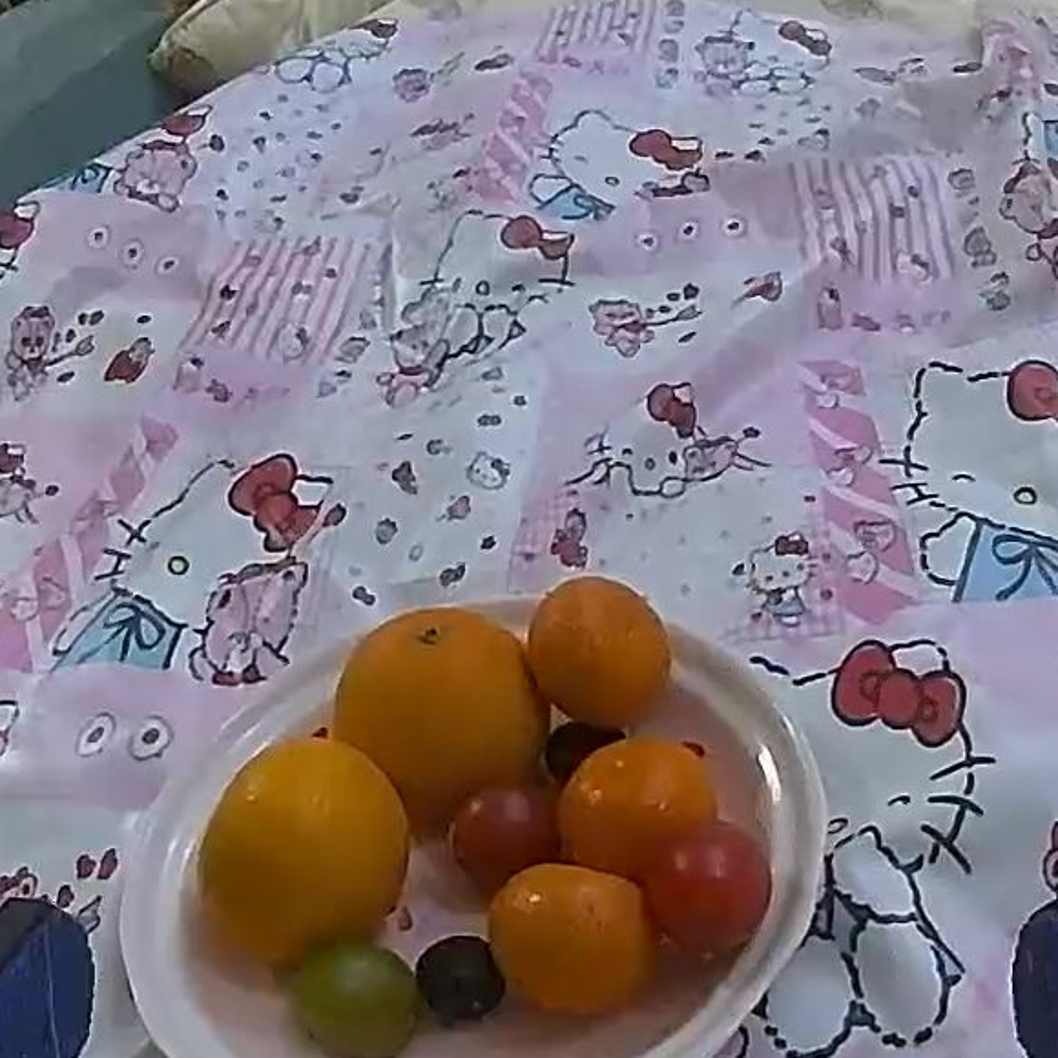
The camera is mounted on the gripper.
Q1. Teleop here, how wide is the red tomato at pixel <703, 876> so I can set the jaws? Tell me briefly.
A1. Maybe 3.0 centimeters.

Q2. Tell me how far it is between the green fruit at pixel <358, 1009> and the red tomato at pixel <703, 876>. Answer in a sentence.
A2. That's roughly 9.5 centimeters.

